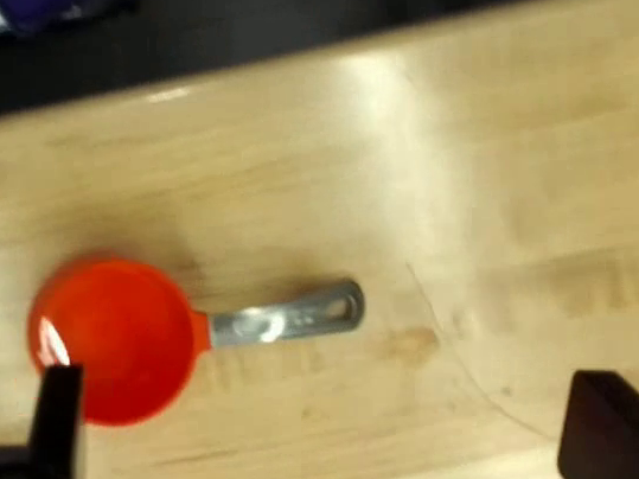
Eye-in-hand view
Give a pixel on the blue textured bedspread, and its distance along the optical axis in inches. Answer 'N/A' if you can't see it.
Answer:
N/A
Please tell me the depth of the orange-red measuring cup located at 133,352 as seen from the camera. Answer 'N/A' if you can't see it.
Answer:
That's 13.3 inches.
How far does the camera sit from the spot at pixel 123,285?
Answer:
Roughly 13.1 inches.
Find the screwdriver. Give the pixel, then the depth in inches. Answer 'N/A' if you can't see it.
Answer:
N/A
